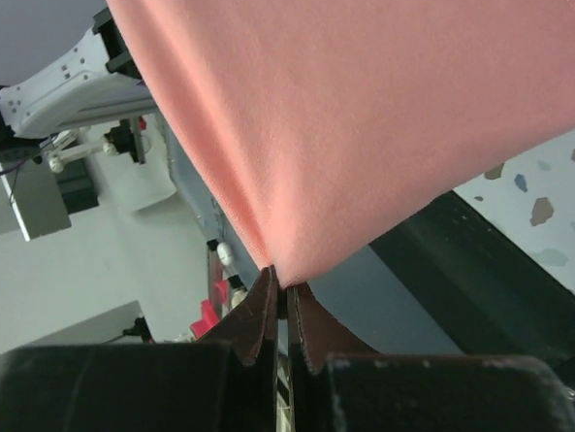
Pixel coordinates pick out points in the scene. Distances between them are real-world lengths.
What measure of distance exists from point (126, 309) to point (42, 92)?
314.7 centimetres

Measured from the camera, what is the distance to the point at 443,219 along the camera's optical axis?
0.298 meters

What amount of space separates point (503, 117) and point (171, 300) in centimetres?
349.3

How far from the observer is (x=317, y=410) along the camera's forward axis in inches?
1.93

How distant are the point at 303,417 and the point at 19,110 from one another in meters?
0.590

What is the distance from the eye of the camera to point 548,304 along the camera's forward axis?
24.5cm

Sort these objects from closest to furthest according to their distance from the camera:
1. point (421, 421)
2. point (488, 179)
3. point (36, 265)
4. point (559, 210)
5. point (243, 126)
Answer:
1. point (421, 421)
2. point (243, 126)
3. point (559, 210)
4. point (488, 179)
5. point (36, 265)

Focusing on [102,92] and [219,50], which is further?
[102,92]

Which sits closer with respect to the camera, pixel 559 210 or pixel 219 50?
pixel 219 50

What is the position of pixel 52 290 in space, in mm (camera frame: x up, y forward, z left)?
(-628, 3165, 1975)

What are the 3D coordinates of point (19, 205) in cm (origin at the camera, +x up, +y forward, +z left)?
(3.2, 112.0, 79.4)

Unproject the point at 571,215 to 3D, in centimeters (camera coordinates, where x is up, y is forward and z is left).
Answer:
(0.1, 21.9, -16.5)

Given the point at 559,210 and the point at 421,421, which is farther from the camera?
the point at 559,210

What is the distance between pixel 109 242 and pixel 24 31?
3.124 metres

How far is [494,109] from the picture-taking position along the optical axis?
0.591 ft

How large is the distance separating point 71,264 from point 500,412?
3805 millimetres

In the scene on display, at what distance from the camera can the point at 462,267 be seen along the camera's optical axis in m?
0.295

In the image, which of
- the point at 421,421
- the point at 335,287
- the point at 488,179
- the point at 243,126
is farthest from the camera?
the point at 335,287

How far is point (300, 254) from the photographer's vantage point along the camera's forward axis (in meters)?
0.134

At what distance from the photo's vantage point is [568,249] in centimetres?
22.6

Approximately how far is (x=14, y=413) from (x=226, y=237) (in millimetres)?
803

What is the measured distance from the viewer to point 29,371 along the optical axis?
0.103 feet

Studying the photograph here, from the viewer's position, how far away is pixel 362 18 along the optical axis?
0.189m
